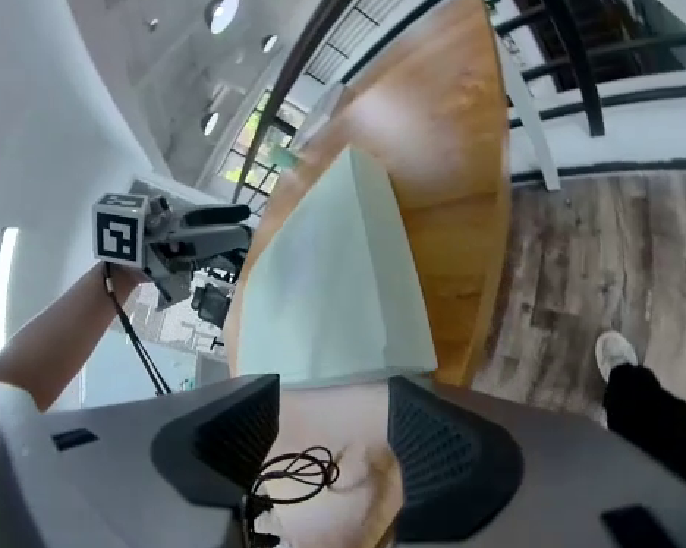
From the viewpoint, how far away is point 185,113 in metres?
3.745

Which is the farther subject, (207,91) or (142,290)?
(207,91)

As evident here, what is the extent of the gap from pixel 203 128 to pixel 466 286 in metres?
5.371

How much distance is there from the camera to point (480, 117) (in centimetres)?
17.7

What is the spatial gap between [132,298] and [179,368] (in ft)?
3.483

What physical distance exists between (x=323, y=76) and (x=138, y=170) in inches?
256.58

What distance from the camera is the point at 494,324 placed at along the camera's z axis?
0.689 m

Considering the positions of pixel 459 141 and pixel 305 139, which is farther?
pixel 305 139

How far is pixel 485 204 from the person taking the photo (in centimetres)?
15.6

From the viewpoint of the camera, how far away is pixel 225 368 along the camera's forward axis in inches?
105.10

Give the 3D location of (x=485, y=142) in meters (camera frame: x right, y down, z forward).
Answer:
(0.133, -0.120, 0.167)

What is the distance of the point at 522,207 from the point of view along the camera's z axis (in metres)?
0.711

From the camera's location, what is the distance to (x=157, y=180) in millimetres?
2124

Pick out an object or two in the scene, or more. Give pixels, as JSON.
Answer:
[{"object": "board", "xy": [330, 280]}]

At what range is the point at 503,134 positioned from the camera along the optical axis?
0.512 feet

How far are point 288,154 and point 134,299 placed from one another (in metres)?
2.843

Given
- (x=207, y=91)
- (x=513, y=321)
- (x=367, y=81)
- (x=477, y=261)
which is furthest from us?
(x=207, y=91)

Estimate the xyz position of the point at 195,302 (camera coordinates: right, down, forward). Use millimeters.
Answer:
(-1800, 358, 2378)
